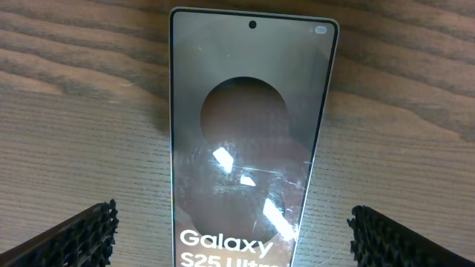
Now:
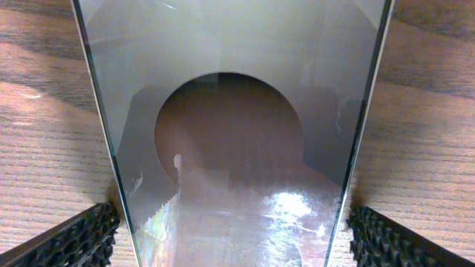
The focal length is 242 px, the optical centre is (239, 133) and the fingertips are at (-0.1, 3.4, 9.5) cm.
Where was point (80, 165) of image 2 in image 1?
[144, 132]
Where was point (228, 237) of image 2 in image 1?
[237, 186]
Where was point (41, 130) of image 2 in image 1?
[125, 107]
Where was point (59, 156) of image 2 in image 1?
[131, 125]
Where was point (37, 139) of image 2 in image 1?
[120, 112]
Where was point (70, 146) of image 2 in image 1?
[140, 119]
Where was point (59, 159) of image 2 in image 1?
[131, 127]
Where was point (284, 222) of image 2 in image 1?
[275, 176]
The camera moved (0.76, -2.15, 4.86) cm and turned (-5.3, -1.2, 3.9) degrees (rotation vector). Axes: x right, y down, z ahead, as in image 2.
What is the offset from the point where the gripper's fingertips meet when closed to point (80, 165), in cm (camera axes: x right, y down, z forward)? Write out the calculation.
In image 1: (144, 132)
Lens distortion: small
Corrected for the turn = (144, 132) rotated by (5.3, 1.2, -3.9) degrees = (149, 116)
Parallax in x = 149 - 80 = 69 px
Pixels from centre = 149 - 239 = -90 px
Depth = (focal length * move right - pixels from centre * move ahead) / parallax = (242 * 0.76 - (-90) * 4.86) / 69 = (183.92 - (-437.4)) / 69 = 621.32 / 69 = 9.0 cm
Right of the camera = (x - centre x) * depth / focal length = (80 - 239) * 9.0 / 242 = -5.9 cm
Down from the camera = (y - centre y) * depth / focal length = (165 - 133) * 9.0 / 242 = 1.2 cm
From the fingertips = (right, down, depth) - fingertips = (-5.9, 1.2, 9.0) - (-0.1, 3.4, 9.5) = (-5.8, -2.2, -0.5) cm
Between the fingers? no
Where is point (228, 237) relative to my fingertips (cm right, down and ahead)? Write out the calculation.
In image 1: (237, 186)
Lens distortion: small
Corrected for the turn = (237, 186) rotated by (5.3, 1.2, -3.9) degrees = (245, 163)
Parallax in y = 163 - 237 = -74 px
Pixels from centre = 163 - 133 = 30 px
Depth = (focal length * move down - pixels from centre * move ahead) / parallax = (242 * (-2.15) - 30 * 4.86) / (-74) = (-520.3 - 145.8) / (-74) = -666.1 / (-74) = 9.0 cm
Right of the camera = (x - centre x) * depth / focal length = (228 - 239) * 9.0 / 242 = -0.4 cm
Down from the camera = (y - centre y) * depth / focal length = (237 - 133) * 9.0 / 242 = 3.9 cm
From the fingertips = (right, down, depth) - fingertips = (-0.4, 3.9, 9.0) - (-0.1, 3.4, 9.5) = (-0.3, 0.5, -0.5) cm
Between the fingers? yes
